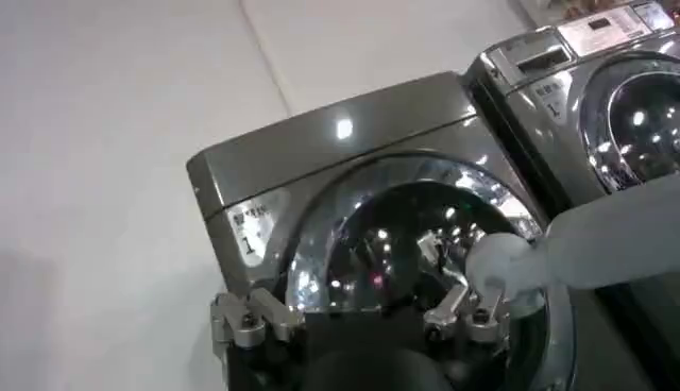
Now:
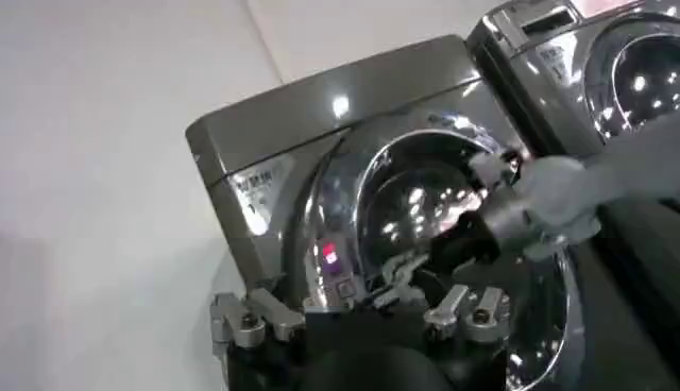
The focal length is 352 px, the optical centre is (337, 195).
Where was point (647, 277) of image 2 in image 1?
[647, 318]
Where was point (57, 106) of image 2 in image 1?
[71, 131]
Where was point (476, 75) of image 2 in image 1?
[471, 112]
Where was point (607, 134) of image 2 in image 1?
[603, 168]
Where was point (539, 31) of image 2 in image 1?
[534, 68]
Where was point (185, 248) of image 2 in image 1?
[186, 272]
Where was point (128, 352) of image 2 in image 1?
[124, 377]
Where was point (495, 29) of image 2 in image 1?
[492, 66]
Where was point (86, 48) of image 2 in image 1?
[101, 76]
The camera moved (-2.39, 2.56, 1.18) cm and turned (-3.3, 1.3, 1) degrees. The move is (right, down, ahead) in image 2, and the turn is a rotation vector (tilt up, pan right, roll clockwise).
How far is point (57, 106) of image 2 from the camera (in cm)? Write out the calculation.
Match in image 1: (71, 131)
Lens distortion: small
Corrected for the turn = (71, 131) rotated by (3.3, -1.3, -1) degrees = (54, 113)
Disparity in y = 113 − 106 = 7 px, too small to triangulate
Estimated depth ≈ 136.3 cm
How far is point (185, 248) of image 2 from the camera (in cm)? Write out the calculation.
Match in image 1: (186, 272)
Lens distortion: small
Corrected for the turn = (186, 272) rotated by (3.3, -1.3, -1) degrees = (179, 254)
Disparity in x = 179 − 185 = -6 px, too small to triangulate
Estimated depth ≈ 129.9 cm
